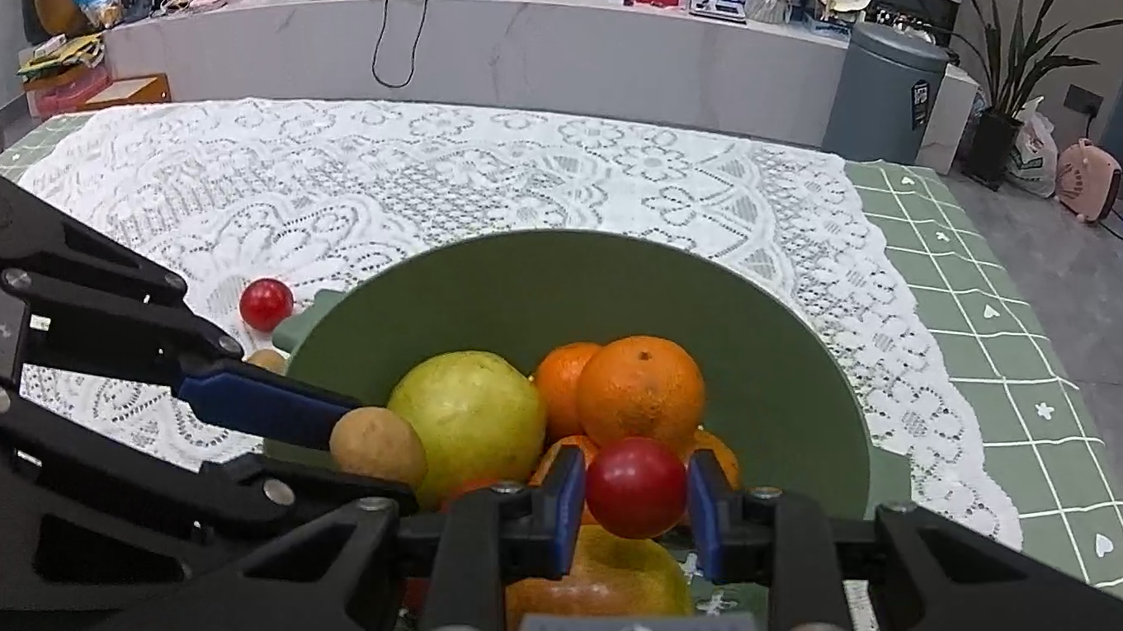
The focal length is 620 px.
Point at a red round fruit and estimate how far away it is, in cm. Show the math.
Position in the image: (636, 477)
Opposite edges: (635, 437), (635, 538)
Size in the image = 538 − 437 = 101 px
Physical size ≈ 2.6 cm
Distance from the camera = focal length × physical size ÷ size in the image = 620 × 2.6 ÷ 101 = 16.0 cm
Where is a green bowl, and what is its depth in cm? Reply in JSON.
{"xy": [516, 295], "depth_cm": 26.4}
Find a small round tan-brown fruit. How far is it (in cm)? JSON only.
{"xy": [375, 440], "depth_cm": 14.7}
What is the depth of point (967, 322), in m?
0.391
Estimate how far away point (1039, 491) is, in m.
0.280
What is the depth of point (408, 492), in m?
0.145
